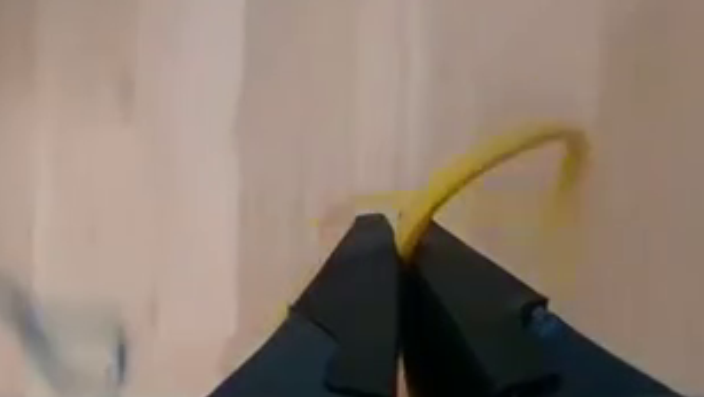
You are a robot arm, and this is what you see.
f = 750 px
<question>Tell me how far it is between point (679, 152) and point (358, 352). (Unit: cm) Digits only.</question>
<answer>24.2</answer>
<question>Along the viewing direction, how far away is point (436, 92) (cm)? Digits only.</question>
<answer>28.8</answer>
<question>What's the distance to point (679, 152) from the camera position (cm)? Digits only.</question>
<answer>27.6</answer>
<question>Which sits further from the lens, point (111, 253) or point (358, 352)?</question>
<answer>point (111, 253)</answer>
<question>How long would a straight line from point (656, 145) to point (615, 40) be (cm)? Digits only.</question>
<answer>4.2</answer>
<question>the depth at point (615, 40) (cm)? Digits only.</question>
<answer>27.6</answer>
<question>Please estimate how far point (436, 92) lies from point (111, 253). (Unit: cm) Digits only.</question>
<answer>15.2</answer>
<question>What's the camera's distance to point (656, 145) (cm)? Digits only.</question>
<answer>27.7</answer>
